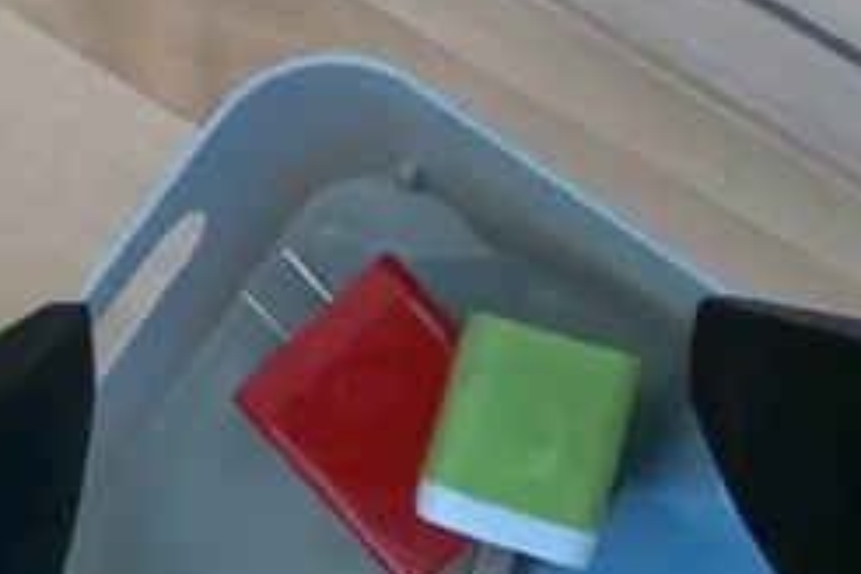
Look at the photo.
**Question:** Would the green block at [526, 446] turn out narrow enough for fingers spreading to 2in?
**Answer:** yes

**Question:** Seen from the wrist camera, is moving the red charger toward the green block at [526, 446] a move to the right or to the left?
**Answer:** right

